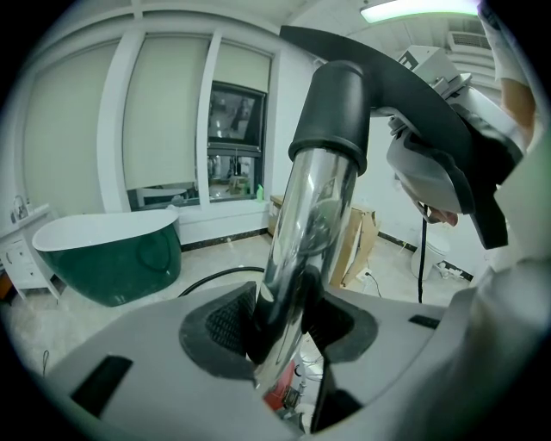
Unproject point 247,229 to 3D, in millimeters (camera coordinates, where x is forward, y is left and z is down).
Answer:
(1590, 374, 141)

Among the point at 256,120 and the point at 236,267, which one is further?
the point at 256,120

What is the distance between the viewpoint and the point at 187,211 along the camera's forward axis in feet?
3.939

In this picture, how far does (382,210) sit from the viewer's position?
1.848m

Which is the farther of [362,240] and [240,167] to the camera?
[240,167]

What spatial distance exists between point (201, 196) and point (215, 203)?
10.43 inches

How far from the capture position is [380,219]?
1.891m

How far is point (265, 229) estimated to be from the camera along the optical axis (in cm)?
174.3

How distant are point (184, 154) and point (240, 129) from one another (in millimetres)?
726

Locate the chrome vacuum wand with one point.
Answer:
(311, 219)

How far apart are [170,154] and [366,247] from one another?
196.8 centimetres

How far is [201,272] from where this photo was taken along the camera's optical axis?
1.002m

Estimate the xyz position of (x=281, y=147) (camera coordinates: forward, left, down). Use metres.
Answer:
(1.483, -0.053, -0.866)

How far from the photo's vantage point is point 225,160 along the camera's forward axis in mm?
1438

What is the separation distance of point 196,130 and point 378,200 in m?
2.690

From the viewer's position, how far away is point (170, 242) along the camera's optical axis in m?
0.783

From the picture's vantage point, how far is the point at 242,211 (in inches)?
58.17

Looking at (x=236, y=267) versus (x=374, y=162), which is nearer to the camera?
(x=236, y=267)
